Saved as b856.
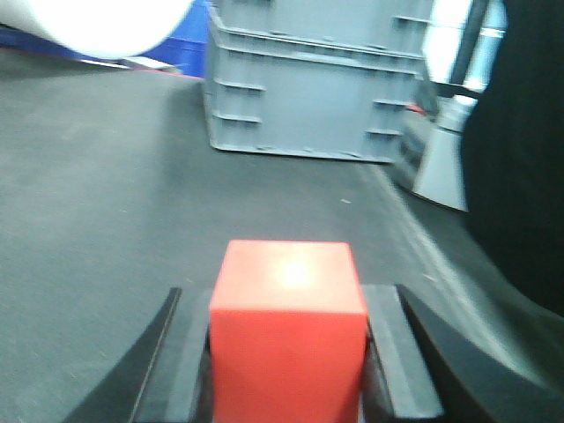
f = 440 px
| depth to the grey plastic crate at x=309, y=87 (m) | 0.874 |
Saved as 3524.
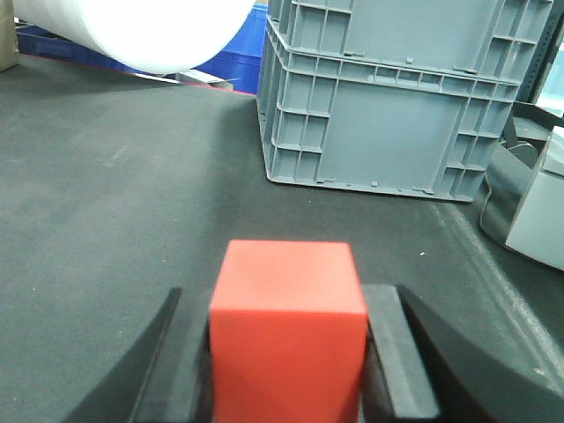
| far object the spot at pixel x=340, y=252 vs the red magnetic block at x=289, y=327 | spot at pixel x=340, y=252 |
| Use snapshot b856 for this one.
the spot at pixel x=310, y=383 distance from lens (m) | 0.095 |
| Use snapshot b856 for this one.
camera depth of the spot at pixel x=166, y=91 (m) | 1.192 |
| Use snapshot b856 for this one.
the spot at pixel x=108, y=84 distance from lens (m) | 1.180 |
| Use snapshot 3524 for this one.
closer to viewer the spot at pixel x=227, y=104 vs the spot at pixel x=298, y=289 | spot at pixel x=298, y=289 |
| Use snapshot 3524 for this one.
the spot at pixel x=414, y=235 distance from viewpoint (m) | 0.687 |
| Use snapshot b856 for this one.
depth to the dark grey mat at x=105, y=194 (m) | 0.662 |
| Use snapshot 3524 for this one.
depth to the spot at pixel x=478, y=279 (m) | 0.603 |
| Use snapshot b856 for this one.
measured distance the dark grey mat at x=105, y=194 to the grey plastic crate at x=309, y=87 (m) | 0.442 |
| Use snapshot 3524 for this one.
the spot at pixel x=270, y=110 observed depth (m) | 0.868 |
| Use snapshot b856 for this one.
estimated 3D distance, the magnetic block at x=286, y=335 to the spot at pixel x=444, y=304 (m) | 0.519 |
